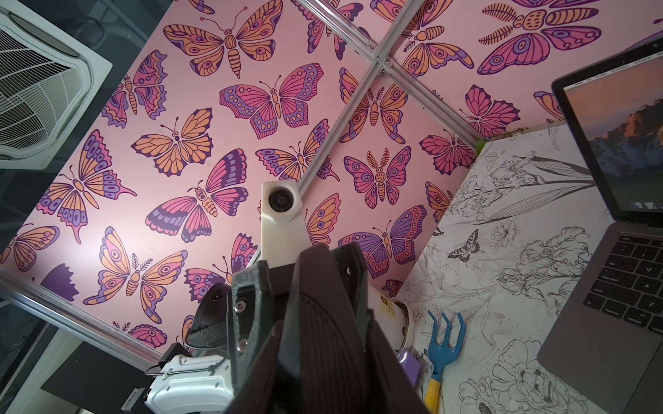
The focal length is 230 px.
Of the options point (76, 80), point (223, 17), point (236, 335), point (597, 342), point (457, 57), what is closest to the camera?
point (236, 335)

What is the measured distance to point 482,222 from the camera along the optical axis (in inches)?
21.08

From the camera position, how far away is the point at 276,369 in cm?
7.1

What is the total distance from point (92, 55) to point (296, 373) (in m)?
2.536

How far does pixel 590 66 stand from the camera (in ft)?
0.833

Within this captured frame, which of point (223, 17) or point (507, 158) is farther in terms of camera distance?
point (223, 17)

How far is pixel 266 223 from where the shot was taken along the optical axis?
0.669ft

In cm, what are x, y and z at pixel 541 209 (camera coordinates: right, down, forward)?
(39.9, 1.2, 42.9)

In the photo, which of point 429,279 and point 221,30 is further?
point 221,30

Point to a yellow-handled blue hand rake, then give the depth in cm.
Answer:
(444, 337), 45.9 cm

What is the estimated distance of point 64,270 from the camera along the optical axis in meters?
0.628

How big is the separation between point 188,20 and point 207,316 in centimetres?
74.3

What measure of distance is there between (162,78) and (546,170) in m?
0.938

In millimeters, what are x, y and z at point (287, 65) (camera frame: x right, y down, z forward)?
(-110, -368, 668)

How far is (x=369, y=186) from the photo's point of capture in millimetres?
714

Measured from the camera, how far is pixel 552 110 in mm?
512

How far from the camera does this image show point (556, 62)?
16.95 inches

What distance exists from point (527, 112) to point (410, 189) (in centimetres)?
32.0
